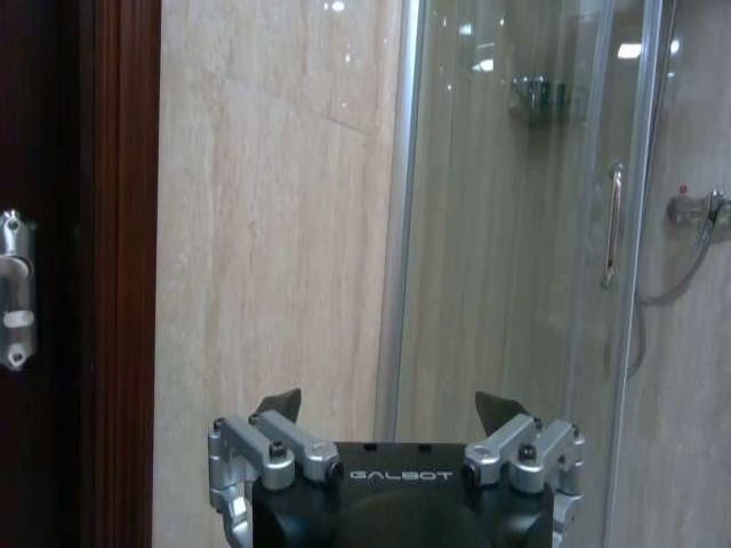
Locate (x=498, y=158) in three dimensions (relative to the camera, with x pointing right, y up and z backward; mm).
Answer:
(234, 167, -687)

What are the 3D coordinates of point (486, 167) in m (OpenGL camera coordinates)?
(0.215, 0.157, -0.701)

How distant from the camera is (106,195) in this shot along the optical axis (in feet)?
1.321

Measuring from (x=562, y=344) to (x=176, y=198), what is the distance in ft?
1.983

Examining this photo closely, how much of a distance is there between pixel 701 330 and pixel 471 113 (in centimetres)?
94.8

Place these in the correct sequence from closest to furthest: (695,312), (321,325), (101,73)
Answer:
(101,73)
(321,325)
(695,312)

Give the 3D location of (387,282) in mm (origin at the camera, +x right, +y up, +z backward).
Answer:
(35, -6, -800)

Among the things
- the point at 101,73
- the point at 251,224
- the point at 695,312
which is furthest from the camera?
the point at 695,312

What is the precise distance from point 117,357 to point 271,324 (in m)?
0.215

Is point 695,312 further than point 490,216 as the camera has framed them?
Yes

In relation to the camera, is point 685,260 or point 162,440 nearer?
point 162,440

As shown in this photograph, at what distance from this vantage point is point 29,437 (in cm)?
42.8

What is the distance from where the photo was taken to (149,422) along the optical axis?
444mm

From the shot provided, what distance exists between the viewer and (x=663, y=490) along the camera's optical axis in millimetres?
1169

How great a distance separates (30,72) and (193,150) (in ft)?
0.554

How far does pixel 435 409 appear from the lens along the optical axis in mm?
761

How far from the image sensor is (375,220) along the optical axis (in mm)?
767

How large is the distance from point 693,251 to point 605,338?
0.803 meters

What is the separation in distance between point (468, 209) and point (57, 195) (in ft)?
2.054

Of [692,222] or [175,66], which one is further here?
[692,222]

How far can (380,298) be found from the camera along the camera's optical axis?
803mm

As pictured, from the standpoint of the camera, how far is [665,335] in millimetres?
1158

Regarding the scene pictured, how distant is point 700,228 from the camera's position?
109.8 cm
